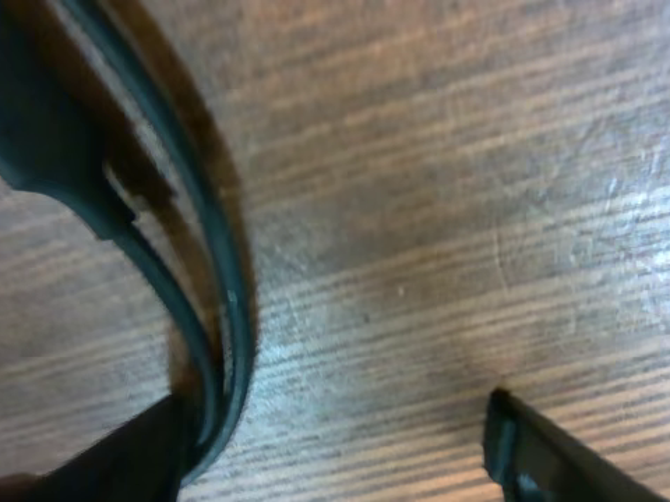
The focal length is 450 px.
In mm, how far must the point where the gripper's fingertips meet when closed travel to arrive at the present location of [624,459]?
65

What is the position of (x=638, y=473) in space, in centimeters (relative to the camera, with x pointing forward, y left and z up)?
(10.2, -7.0, -5.1)

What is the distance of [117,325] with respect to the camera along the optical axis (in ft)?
0.28

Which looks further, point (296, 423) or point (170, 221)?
point (296, 423)

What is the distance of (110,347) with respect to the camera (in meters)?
0.09

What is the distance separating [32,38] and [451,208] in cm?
6.4

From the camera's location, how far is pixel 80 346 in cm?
8.7

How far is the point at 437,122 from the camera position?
66 mm

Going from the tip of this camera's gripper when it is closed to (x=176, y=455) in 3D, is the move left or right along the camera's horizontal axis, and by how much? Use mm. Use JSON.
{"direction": "left", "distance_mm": 32}

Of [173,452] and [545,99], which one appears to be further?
[173,452]

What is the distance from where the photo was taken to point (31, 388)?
0.09 meters

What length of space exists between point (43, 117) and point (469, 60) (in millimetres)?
59

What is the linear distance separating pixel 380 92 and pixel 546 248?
0.126 ft

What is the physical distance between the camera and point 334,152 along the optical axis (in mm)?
69

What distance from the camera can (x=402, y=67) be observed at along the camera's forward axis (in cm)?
6.3

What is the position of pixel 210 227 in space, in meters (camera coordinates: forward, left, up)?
(0.072, 0.020, 0.004)

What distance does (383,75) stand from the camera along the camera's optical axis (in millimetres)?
63

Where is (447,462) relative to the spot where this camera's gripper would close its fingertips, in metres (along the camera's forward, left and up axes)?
(0.006, -0.024, -0.013)

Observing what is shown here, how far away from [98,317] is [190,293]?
19mm

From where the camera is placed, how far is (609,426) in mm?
95

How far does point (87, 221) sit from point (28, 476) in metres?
0.07

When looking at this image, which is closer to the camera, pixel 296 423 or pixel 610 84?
pixel 610 84

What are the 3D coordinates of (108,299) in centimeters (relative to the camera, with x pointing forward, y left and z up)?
(8.2, 4.1, -0.9)

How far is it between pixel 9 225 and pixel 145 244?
0.02 meters
